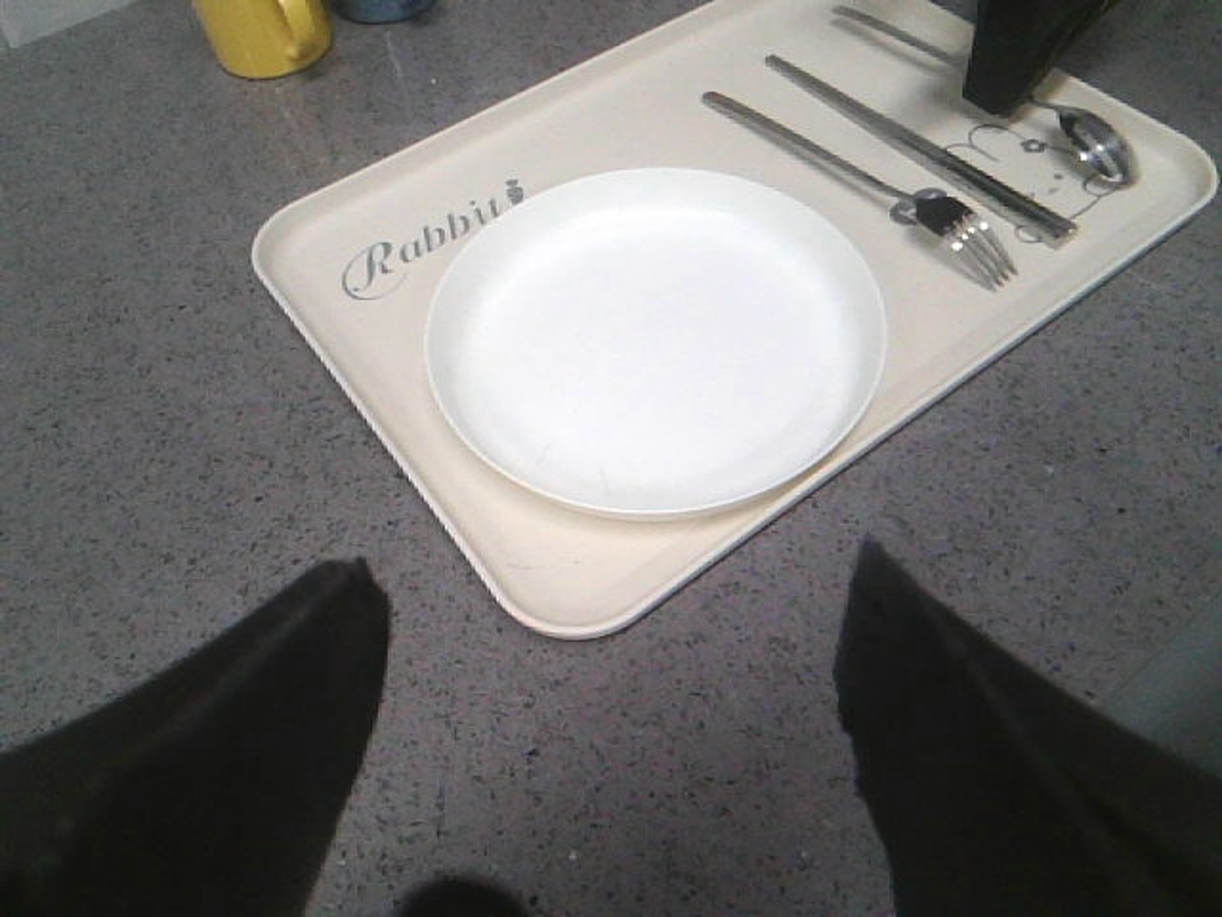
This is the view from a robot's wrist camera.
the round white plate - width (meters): 0.18
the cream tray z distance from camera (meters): 0.44
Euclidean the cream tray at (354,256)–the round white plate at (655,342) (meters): 0.15
